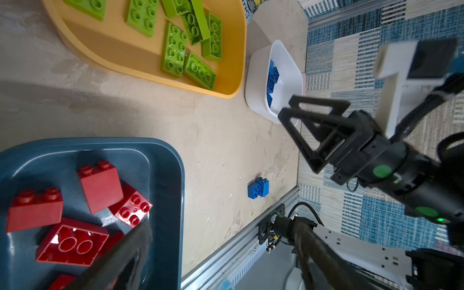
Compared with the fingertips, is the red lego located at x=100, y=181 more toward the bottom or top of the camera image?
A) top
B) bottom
A

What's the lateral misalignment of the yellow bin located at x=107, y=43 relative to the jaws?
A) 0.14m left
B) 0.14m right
A

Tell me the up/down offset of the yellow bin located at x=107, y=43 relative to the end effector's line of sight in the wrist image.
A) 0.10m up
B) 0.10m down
A

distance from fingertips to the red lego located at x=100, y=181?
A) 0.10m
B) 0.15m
B

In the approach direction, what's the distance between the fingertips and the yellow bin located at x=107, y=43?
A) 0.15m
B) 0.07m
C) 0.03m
A

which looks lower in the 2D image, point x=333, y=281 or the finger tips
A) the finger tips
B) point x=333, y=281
B

